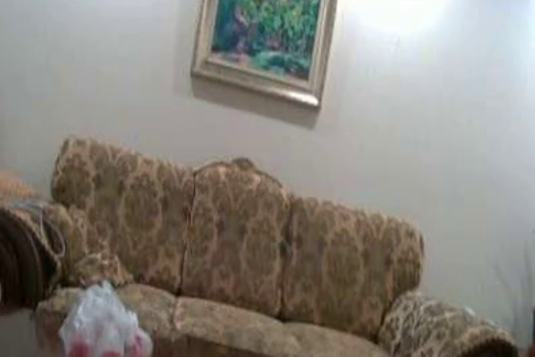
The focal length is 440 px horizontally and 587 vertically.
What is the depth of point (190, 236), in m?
2.303
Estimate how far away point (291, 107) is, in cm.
260.2
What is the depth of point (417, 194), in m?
2.654
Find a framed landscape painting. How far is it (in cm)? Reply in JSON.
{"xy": [268, 2], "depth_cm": 255.1}
